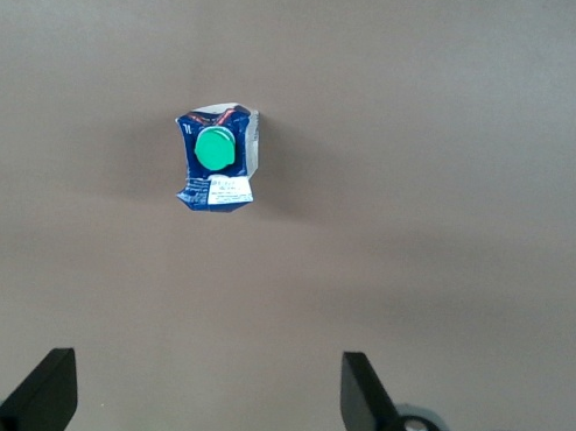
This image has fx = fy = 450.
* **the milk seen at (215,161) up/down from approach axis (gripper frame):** up by 6.6 cm
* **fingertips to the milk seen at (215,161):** 21.0 cm
